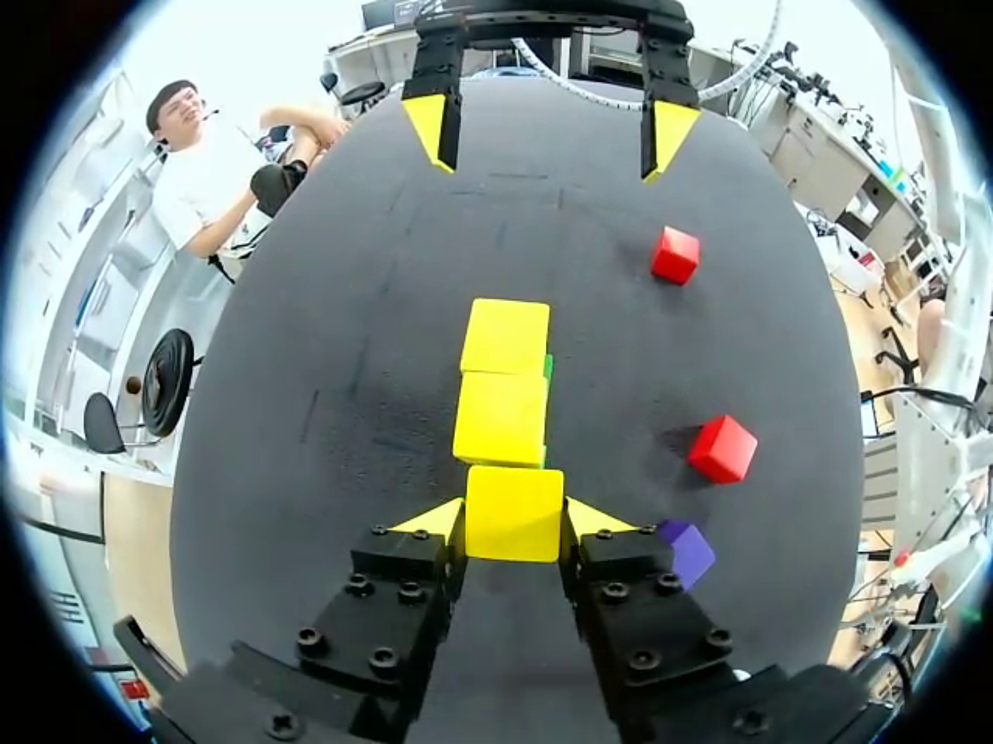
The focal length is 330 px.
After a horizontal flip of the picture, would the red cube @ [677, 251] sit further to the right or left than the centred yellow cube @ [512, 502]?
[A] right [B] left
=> B
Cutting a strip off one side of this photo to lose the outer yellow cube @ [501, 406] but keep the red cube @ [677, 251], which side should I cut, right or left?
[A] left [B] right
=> A
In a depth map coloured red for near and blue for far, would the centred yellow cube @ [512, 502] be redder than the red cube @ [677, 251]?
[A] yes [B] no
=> A
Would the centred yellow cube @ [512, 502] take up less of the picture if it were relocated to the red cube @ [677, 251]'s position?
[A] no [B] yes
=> B
